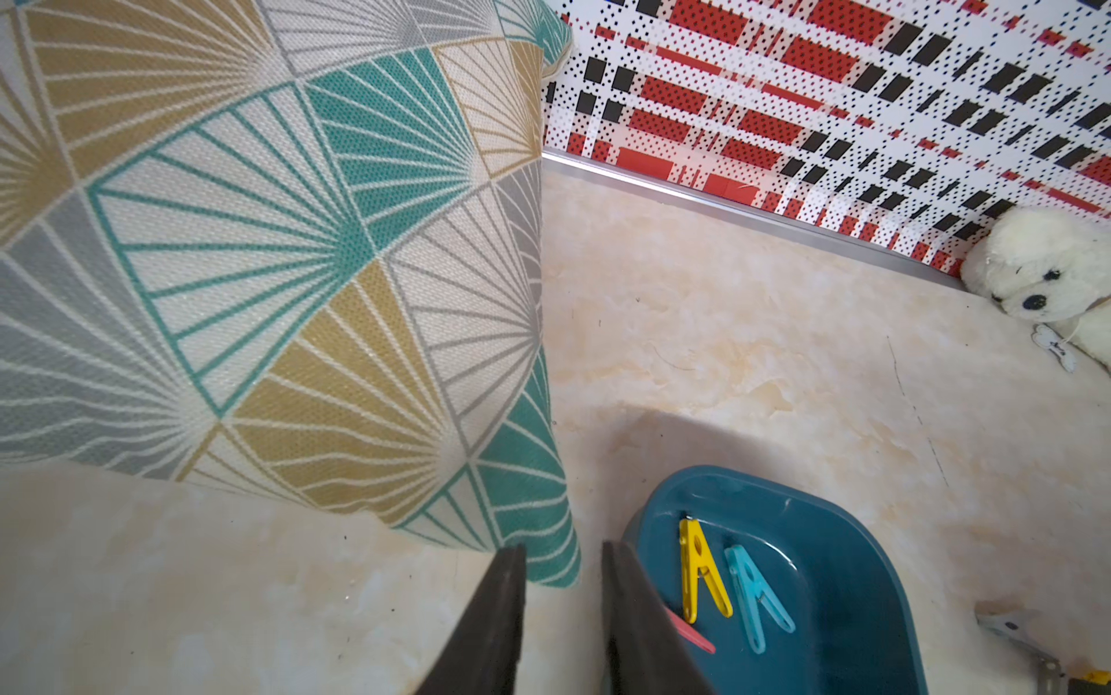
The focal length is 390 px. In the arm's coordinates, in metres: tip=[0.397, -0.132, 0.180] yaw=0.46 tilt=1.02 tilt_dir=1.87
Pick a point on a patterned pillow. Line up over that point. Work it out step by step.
Patterned pillow: pixel (272, 319)
Going straight down, the gripper lands at: (494, 580)
Offset right in the image ≈ -0.091 m
Offset up in the image ≈ 0.066 m
Image right, in the arm's axes = (cos(yaw), sin(yaw)) = (cos(0.46), sin(0.46)) = (0.896, 0.444)
Image up, in the arm's axes = (-sin(yaw), cos(yaw)) = (-0.444, 0.896)
Move = offset right × image right + offset up × image up = -0.091 × (0.896, 0.444) + 0.066 × (-0.444, 0.896) = (-0.111, 0.019) m
Goal = tip + move = (0.397, -0.132) + (-0.111, 0.019) = (0.286, -0.113) m
Distance to move = √((-0.111)² + 0.019²) = 0.113 m
Lined up to begin with (within 0.02 m)? 0.113 ≥ 0.02, so no
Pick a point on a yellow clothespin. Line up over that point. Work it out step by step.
Yellow clothespin: pixel (700, 566)
Going straight down, the gripper lands at: (494, 580)
Offset right in the image ≈ 0.139 m
Offset up in the image ≈ 0.007 m
Image right, in the arm's axes = (cos(yaw), sin(yaw)) = (cos(0.46), sin(0.46)) = (0.896, 0.444)
Image up, in the arm's axes = (-sin(yaw), cos(yaw)) = (-0.444, 0.896)
Move = offset right × image right + offset up × image up = 0.139 × (0.896, 0.444) + 0.007 × (-0.444, 0.896) = (0.121, 0.068) m
Goal = tip + move = (0.397, -0.132) + (0.121, 0.068) = (0.518, -0.064) m
Distance to move = √(0.121² + 0.068²) = 0.139 m
Lined up to begin with (within 0.02 m)? 0.139 ≥ 0.02, so no
